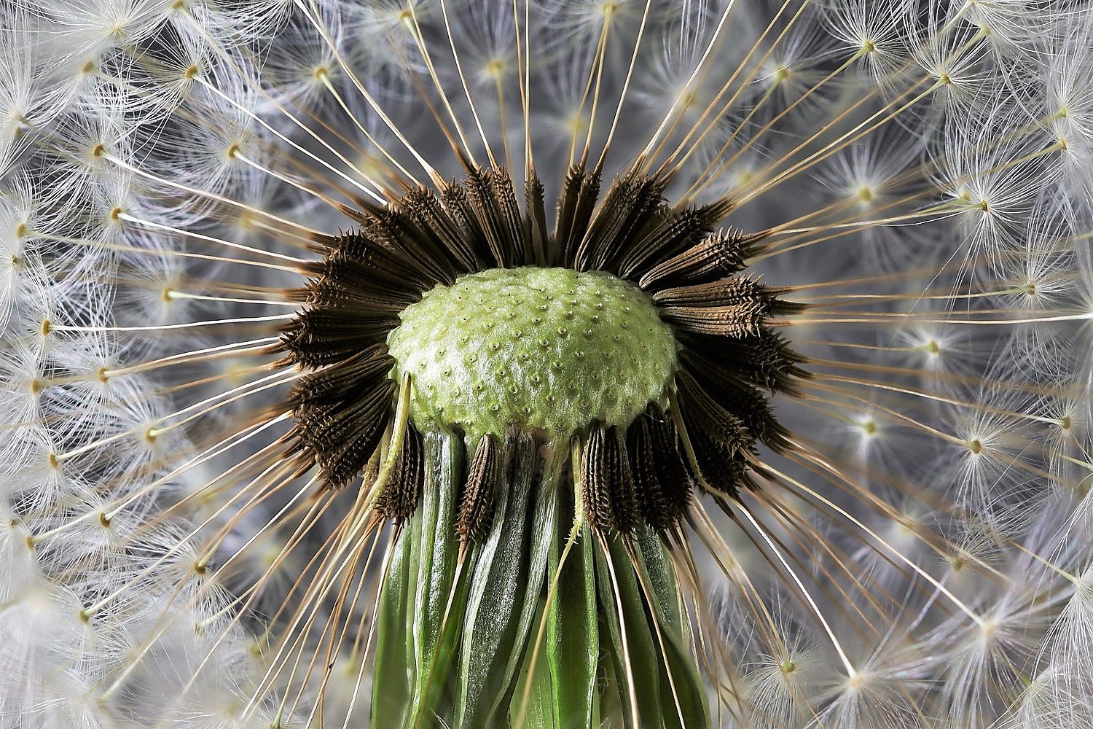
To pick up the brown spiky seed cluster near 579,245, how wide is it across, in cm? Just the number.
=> 1.5
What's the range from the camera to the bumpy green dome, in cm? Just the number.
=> 5.0
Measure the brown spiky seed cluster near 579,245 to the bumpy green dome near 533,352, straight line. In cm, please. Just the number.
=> 0.6
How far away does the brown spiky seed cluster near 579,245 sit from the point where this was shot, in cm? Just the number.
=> 5.4
